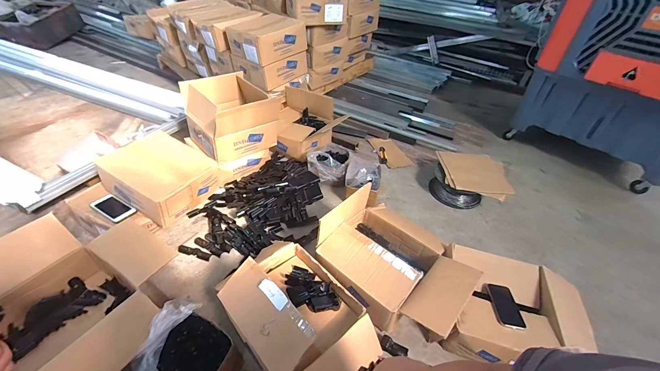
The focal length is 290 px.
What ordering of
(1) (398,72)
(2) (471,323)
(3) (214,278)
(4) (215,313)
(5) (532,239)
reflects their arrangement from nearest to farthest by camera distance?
1. (2) (471,323)
2. (4) (215,313)
3. (3) (214,278)
4. (5) (532,239)
5. (1) (398,72)

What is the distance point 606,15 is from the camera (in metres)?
1.264

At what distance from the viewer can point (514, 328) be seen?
807 millimetres

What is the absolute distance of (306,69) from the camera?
5.539ft

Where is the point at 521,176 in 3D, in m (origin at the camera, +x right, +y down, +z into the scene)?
(1.011, -0.048, 1.555)

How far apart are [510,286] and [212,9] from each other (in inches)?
80.38

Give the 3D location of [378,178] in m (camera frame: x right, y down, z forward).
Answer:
(0.208, -0.032, 1.259)

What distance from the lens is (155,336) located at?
74.9cm

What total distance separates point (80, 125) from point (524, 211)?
2366 millimetres

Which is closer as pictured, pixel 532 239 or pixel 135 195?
pixel 135 195

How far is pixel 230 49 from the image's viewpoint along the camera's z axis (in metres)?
1.536

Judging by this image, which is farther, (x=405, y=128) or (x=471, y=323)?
(x=405, y=128)

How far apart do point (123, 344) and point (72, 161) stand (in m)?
0.925

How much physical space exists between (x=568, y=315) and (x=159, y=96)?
2044 mm

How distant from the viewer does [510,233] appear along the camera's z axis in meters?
1.241

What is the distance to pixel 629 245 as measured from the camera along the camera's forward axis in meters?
1.273

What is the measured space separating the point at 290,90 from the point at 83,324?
4.258 ft

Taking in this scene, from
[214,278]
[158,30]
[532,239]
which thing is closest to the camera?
[214,278]

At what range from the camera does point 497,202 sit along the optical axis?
135.9 centimetres

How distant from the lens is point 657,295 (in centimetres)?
102.7

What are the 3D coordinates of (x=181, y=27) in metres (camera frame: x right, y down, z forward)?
(-0.849, -0.907, 1.691)

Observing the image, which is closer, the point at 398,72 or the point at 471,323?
the point at 471,323

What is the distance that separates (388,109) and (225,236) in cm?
129.3
